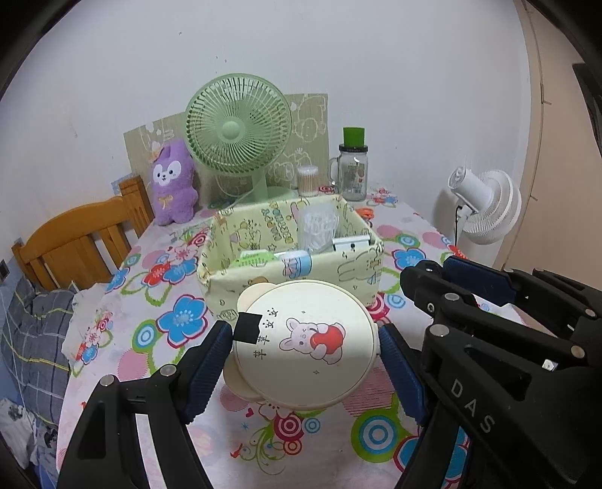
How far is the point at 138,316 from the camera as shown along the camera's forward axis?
0.955 feet

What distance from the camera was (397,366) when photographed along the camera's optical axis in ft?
0.27

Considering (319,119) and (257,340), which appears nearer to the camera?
(257,340)

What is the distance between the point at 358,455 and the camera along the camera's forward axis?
0.490 ft

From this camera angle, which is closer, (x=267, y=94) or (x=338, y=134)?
(x=267, y=94)

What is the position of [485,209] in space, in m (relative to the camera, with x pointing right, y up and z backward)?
(0.608, 0.179, -0.581)

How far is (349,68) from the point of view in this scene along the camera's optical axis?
466mm

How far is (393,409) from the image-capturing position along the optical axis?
0.598 ft

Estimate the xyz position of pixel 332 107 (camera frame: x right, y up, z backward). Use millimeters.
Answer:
(81, 436, -536)

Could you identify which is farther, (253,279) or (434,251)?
(434,251)

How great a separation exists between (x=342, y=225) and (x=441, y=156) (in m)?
0.65

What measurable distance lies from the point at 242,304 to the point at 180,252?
0.38 meters

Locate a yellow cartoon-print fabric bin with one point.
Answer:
(294, 256)

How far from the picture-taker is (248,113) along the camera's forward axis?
13.22 inches

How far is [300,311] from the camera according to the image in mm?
120

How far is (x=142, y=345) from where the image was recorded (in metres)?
0.25

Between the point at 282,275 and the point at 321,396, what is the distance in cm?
13.8

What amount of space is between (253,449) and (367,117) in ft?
2.50
